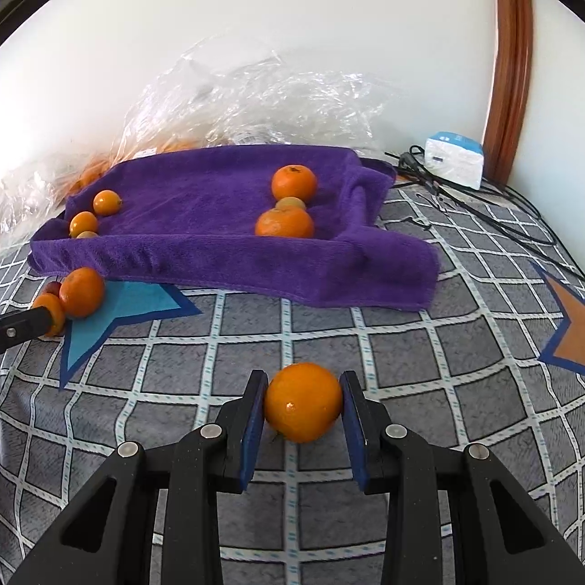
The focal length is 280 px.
Query: Would you say the orange seen at (304, 398) is wider than 1 centimetre? Reply YES or NO.
Result: YES.
Query: On the image's horizontal axis, does the purple towel seen at (183, 225) fall left or right of the orange seen at (304, 398)?
Result: Left.
Query: Moving the blue star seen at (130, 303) toward the orange seen at (304, 398): is that a move to the left or to the right in this view?
Result: Right.
Query: How does the blue star compare with the orange seen at (304, 398) in distance from the camera? Answer farther or closer.
Result: Farther.
Query: depth check: moving the orange seen at (304, 398) to the purple towel seen at (183, 225), does it go closer to the camera or farther from it?
Result: Farther.
Query: The purple towel seen at (183, 225) stays where it is. Does the orange seen at (304, 398) need to move up or down in the image to get there?
Result: Up.
Query: To drag the orange seen at (304, 398) across to the blue star, does it go up or down in the image?
Result: Up.
